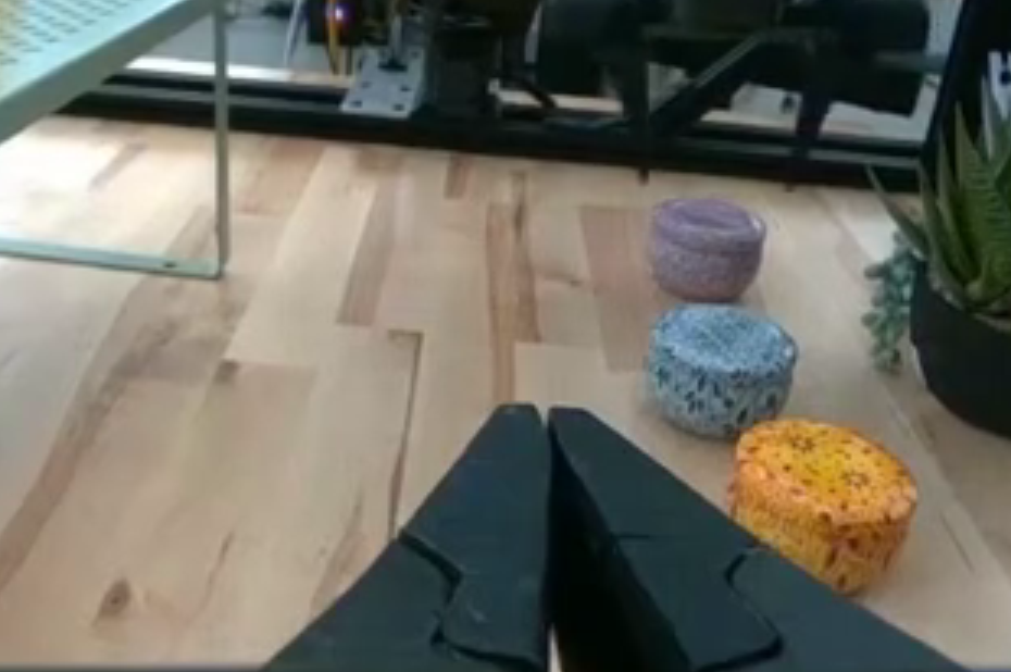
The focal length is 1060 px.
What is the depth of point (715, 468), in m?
0.45
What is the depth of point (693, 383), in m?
0.46
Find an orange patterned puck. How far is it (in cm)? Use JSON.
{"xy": [820, 487], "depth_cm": 36.2}
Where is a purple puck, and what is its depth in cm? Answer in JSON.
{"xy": [706, 229], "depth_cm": 57.7}
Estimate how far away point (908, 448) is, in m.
0.46
